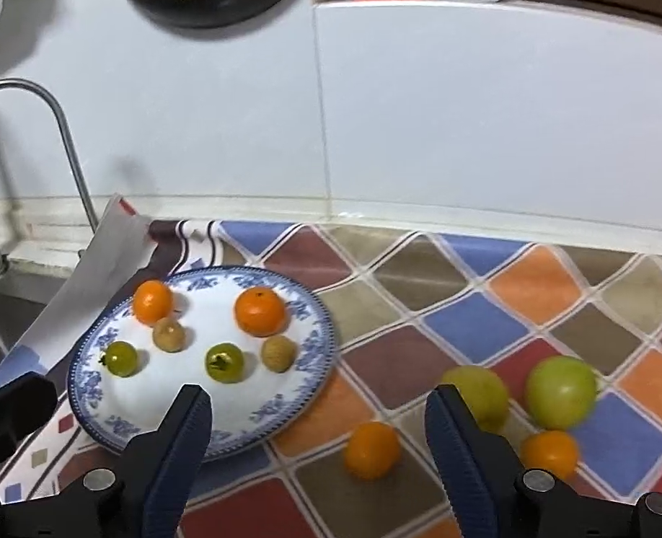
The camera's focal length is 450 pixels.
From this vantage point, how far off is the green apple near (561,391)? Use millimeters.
That's 240 mm.
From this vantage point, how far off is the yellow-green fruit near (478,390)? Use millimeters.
That's 243 mm.
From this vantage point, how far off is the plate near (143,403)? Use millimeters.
That's 299 mm.
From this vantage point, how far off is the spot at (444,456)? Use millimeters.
That's 98 mm.
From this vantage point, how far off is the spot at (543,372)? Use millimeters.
That's 254 mm.
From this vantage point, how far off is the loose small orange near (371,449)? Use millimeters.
That's 238 mm.
